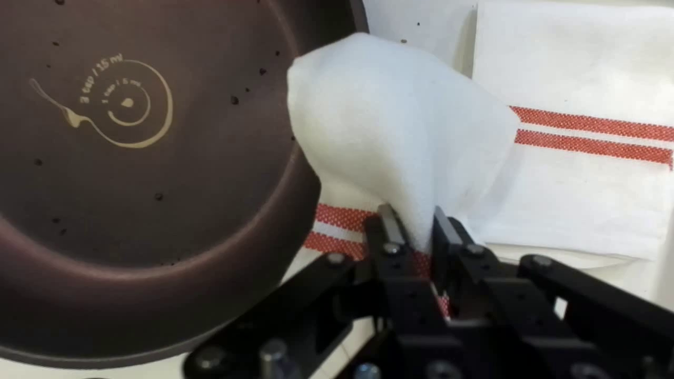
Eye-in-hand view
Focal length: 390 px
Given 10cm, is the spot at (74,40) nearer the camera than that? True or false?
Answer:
False.
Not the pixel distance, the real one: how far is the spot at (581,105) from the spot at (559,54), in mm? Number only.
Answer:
37
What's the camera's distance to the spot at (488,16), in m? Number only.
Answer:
0.259
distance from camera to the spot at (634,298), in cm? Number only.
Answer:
10.5
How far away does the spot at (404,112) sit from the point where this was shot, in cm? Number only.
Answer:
14.5
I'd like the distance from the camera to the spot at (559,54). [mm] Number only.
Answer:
260
